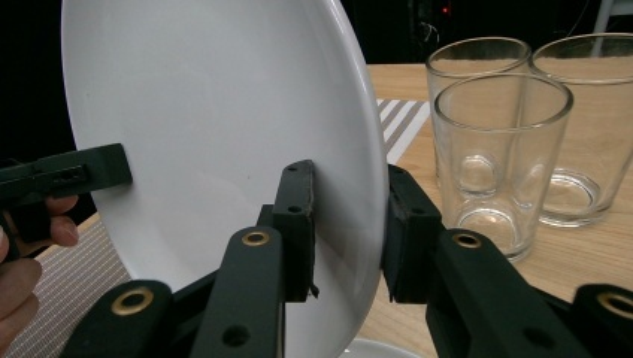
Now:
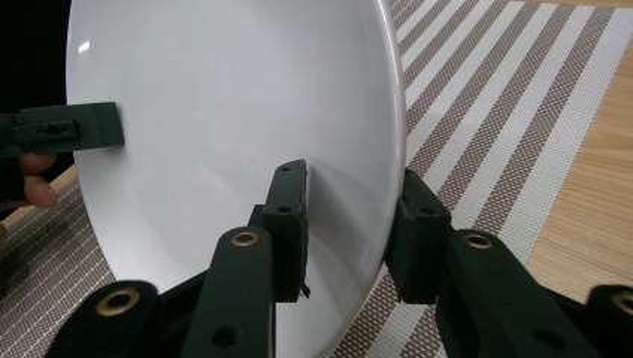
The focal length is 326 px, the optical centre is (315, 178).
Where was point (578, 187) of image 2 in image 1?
hidden
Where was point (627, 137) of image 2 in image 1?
[412, 164]
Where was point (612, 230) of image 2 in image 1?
hidden
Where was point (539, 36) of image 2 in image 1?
[386, 118]
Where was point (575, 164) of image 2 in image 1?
hidden
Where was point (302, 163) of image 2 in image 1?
moved
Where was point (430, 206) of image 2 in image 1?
on the gripper
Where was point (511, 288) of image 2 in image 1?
on the gripper
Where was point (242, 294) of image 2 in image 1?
on the gripper
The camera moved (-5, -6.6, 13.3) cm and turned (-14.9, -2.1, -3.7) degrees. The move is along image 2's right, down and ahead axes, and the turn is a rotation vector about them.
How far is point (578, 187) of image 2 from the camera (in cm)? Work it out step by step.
Same point in image 1: hidden, so can't triangulate
Estimated depth ≈ 15.5 cm
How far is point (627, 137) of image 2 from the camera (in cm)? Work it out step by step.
Same point in image 1: (412, 164)
Lens distortion: small
Corrected for the turn = (412, 164) rotated by (14.9, 2.1, 3.7) degrees = (433, 83)
Parallax in x = 433 − 627 = -194 px
Pixels from centre = 433 − 315 = 118 px
Depth = (focal length × move right − pixels from centre × move ahead) / parallax = (326 × (-5) − 118 × 13.3) / (-194) = (-1630 − 1569.4) / (-194) = -3199.4 / (-194) = 16.5 cm
